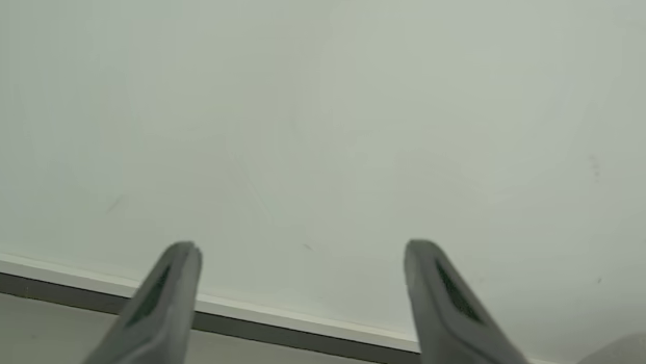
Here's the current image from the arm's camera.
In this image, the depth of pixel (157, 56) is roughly 24.1 in.
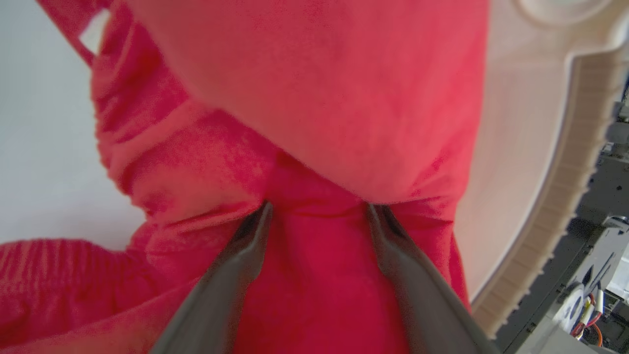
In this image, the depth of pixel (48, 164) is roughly 3.8 in.
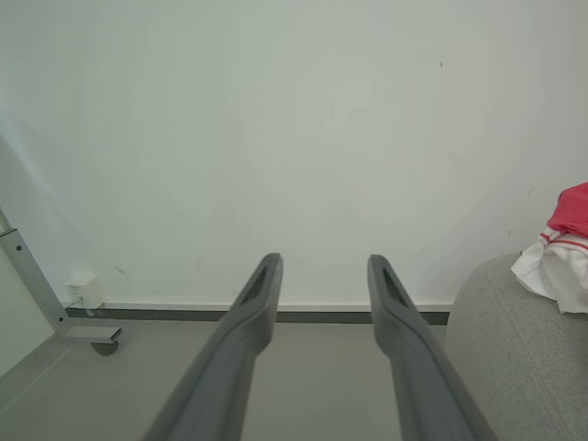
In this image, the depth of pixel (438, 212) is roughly 24.5 in.
